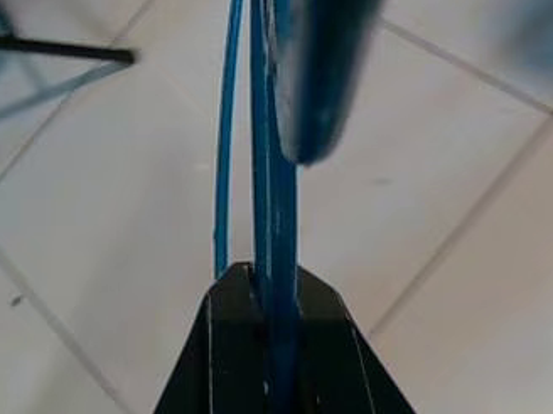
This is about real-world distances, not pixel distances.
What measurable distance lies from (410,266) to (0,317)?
58.9 cm

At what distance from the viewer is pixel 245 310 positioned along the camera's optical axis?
0.272 ft

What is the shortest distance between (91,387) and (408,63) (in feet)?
1.916

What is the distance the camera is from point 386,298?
0.797 m

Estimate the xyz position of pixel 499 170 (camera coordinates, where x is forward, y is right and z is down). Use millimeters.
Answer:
(804, 252, -42)

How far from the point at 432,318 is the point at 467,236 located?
0.102 meters

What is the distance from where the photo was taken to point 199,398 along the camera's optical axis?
73 mm

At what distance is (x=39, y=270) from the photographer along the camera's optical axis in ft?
3.184

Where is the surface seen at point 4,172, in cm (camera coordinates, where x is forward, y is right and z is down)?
(106.2, -44.3, -5.6)

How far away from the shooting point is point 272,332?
0.081 m

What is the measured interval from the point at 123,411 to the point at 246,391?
0.822 meters

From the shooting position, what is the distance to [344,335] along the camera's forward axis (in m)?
0.083

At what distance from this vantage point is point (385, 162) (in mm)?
847

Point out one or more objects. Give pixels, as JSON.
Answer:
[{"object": "blue hanger", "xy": [257, 115]}]

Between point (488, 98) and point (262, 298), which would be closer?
point (262, 298)

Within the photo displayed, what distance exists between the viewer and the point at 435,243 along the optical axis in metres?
0.799
